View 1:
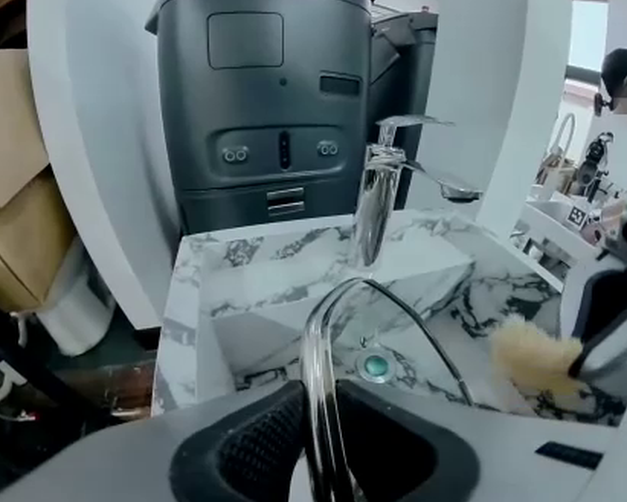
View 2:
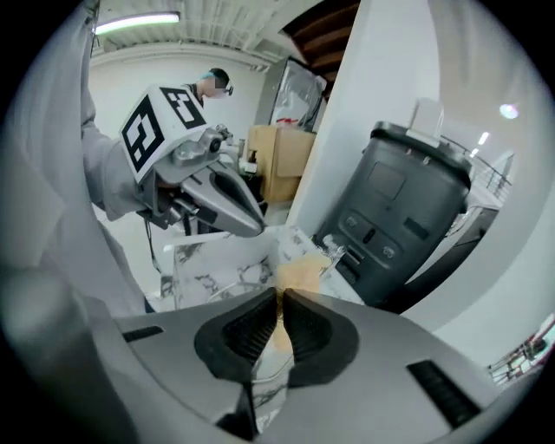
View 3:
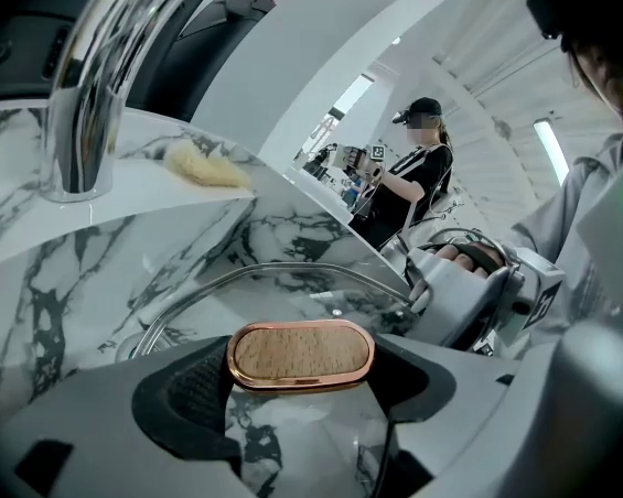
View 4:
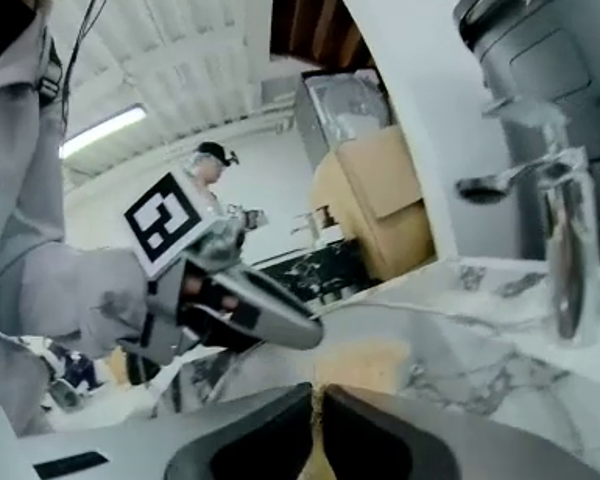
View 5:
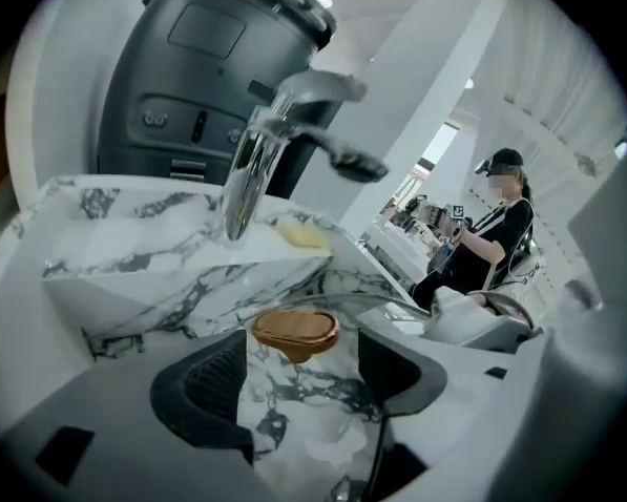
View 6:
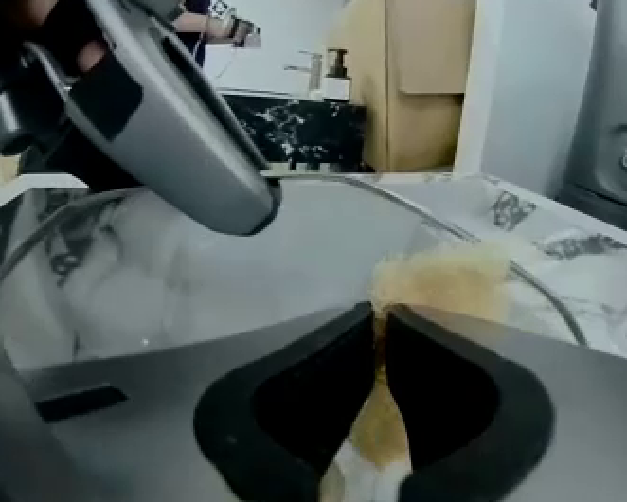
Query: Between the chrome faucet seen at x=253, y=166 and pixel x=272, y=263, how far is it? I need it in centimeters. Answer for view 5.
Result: 12.1 centimeters
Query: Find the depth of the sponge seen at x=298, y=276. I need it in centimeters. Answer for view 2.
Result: 11.3 centimeters
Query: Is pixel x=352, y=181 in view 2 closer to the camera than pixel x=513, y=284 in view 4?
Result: nope
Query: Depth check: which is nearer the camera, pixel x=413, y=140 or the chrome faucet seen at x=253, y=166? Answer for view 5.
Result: the chrome faucet seen at x=253, y=166
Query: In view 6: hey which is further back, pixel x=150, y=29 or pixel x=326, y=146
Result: pixel x=326, y=146
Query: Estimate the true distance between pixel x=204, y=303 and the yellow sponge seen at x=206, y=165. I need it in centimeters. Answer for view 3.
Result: 16.9 centimeters
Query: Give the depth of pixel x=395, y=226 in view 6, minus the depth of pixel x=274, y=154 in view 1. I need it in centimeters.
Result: -29.1 centimeters
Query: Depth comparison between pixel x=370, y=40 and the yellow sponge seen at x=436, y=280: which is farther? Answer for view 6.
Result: pixel x=370, y=40
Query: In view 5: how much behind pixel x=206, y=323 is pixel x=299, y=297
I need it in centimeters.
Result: 14.9 centimeters
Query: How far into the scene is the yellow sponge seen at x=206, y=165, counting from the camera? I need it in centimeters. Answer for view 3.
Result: 15.4 centimeters
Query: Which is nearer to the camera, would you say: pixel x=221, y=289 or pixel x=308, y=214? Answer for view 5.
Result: pixel x=221, y=289
